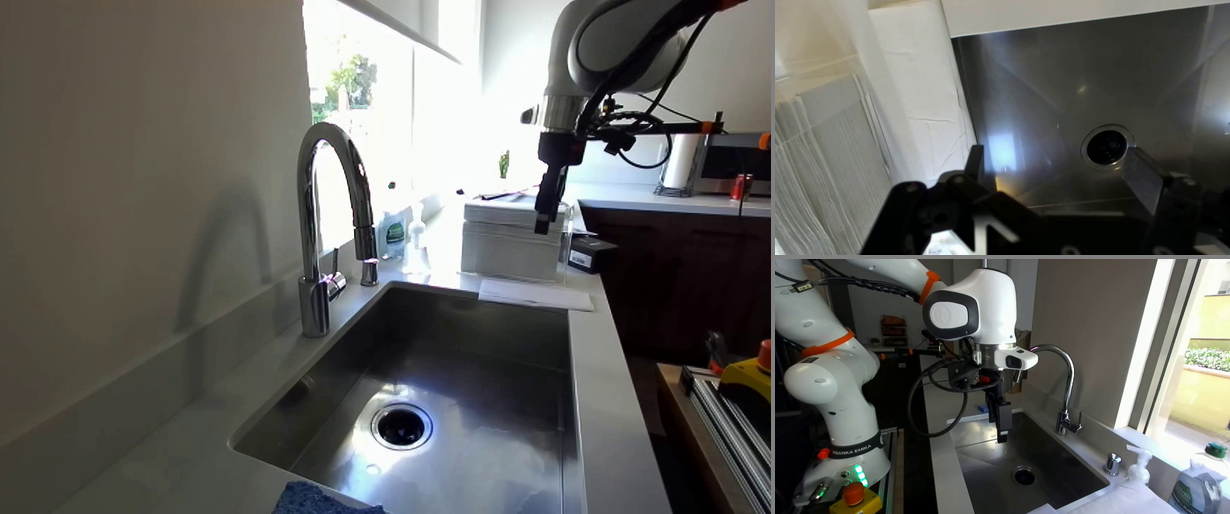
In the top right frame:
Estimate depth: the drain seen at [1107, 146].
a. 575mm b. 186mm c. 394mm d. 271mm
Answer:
a
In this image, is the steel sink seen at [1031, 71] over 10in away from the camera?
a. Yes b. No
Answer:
a
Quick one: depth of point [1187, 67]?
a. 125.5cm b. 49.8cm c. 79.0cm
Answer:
b
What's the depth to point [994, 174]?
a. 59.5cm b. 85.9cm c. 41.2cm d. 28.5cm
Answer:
a
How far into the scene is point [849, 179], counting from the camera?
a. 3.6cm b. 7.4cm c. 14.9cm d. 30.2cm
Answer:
d
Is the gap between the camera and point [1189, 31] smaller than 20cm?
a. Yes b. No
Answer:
b
